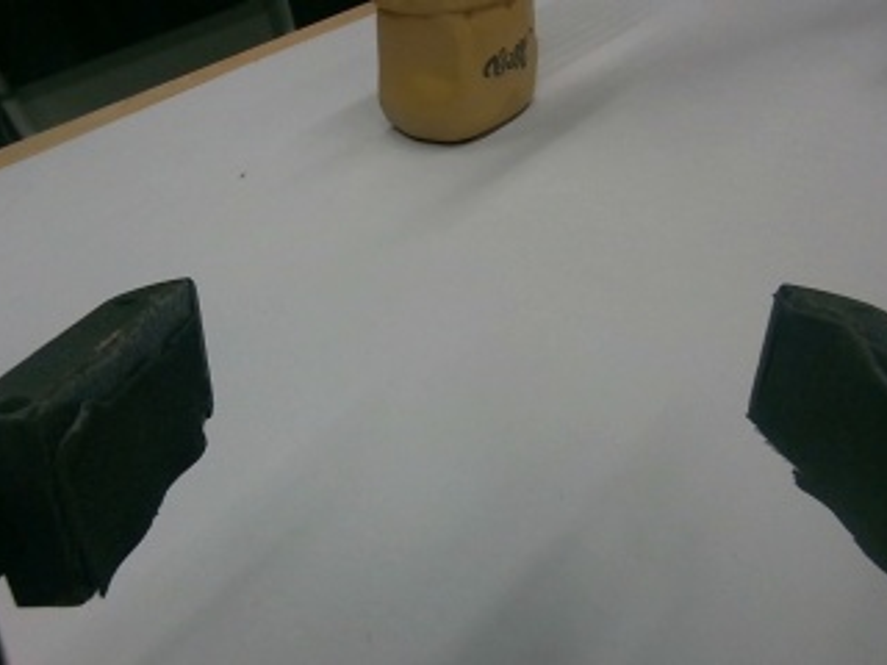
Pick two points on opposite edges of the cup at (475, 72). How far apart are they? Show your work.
Actual size ≈ 7.8 cm
Opposite edges: (381, 72), (536, 72)
Size in the image = 536 − 381 = 155 px
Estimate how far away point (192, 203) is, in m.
0.291
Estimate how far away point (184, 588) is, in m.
0.146
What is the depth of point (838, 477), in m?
0.079
